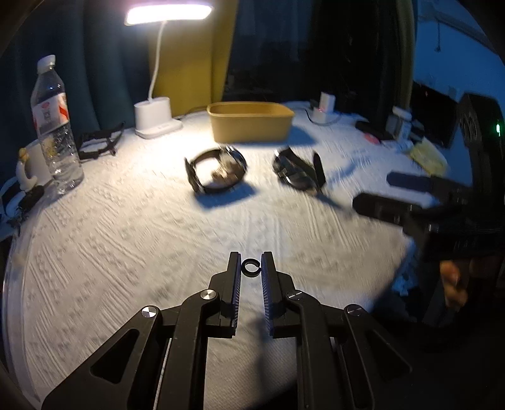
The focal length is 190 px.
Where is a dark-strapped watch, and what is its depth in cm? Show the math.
Position in the image: (232, 161)
Endpoints: (188, 178), (246, 162)
Apparent size = √((246 − 188)² + (178 − 162)²) = 60 px
True size ≈ 7.0 cm
Distance = focal length × true size ÷ apparent size = 190 × 7.0 ÷ 60 = 22.2 cm
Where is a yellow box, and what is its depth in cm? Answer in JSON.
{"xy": [239, 121], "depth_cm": 30.4}
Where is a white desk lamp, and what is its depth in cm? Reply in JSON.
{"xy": [155, 121], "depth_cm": 37.9}
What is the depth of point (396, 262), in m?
0.159
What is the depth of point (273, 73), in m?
0.592
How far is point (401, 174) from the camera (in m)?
0.172
